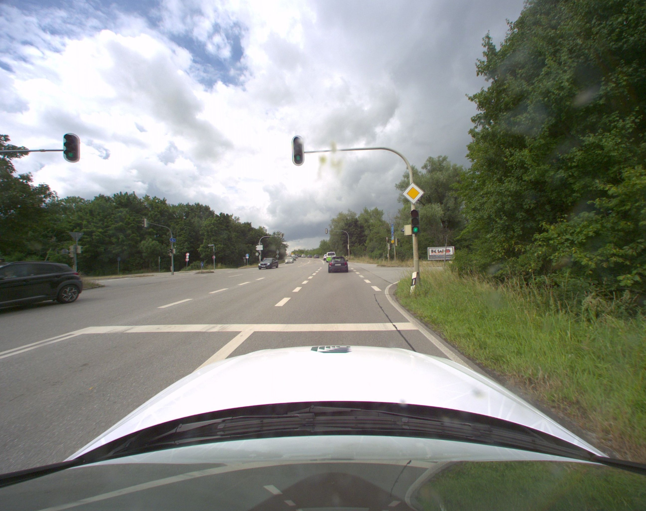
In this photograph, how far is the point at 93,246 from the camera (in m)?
38.5

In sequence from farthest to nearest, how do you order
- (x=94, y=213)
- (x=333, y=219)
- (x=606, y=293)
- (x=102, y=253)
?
1. (x=333, y=219)
2. (x=94, y=213)
3. (x=102, y=253)
4. (x=606, y=293)

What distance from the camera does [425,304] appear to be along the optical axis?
6715 millimetres

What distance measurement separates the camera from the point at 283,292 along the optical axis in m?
10.4

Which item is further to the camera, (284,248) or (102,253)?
(284,248)

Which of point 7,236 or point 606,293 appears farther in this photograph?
point 7,236

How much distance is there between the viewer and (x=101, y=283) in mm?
10188

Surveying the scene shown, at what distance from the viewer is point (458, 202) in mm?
13397

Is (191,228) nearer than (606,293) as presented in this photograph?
No

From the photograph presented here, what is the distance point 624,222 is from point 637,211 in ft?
2.44

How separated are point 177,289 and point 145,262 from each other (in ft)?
132

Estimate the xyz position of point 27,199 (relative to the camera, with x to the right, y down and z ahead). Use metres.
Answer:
(-16.40, -2.91, 13.21)

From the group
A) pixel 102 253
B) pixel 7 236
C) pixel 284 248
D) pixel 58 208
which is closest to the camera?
pixel 7 236

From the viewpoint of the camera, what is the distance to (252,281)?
15844 mm

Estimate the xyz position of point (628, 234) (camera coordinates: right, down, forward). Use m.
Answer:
(7.76, -0.51, 6.24)

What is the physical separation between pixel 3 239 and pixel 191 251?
36932 mm

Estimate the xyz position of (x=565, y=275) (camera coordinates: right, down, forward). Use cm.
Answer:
(631, 55, 641)

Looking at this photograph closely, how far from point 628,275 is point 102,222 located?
5954 cm

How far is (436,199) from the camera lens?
41445 millimetres

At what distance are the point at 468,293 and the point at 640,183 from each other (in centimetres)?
392

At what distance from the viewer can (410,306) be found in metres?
6.69

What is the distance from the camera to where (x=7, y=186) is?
15583 millimetres

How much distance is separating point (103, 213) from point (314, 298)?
2154 inches
